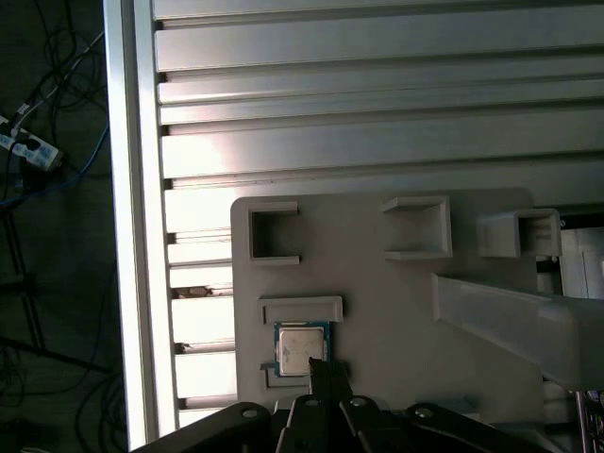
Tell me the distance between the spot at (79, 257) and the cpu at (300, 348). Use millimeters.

roughly 1068 mm

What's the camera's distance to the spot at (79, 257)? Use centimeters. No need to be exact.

Estimated at 109 cm.

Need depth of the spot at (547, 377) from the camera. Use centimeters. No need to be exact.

The camera is 14 cm from the spot at (547, 377).

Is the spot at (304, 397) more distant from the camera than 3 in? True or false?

True.

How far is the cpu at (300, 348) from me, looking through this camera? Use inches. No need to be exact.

It's about 10 in away.

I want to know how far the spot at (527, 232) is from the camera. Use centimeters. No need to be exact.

I'd estimate 25 cm.

